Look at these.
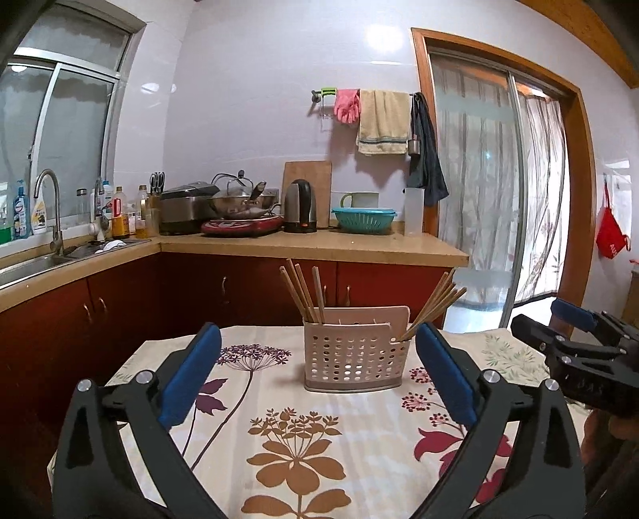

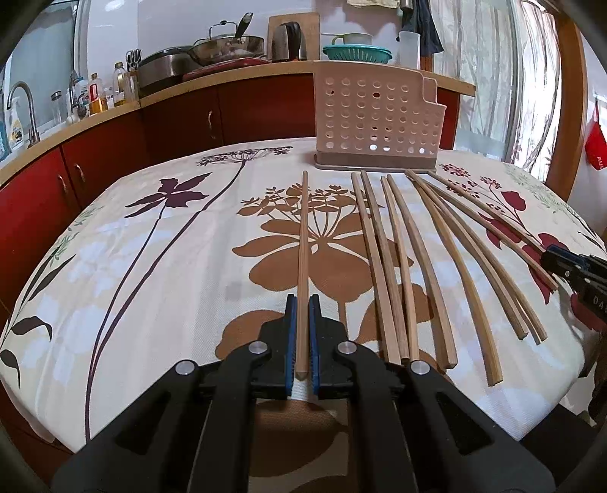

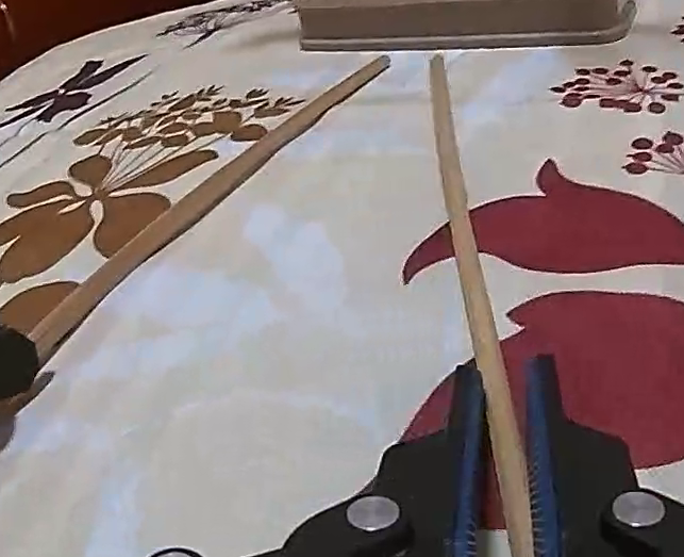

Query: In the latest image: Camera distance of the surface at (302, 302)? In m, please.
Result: 0.177 m
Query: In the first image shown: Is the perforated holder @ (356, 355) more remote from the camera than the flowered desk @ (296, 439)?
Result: Yes
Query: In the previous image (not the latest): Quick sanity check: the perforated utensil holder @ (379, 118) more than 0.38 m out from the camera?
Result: No
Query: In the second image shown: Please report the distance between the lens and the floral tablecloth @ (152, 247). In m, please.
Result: 0.183 m
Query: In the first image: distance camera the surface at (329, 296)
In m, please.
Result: 0.788 m
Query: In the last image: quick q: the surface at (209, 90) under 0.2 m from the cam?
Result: No
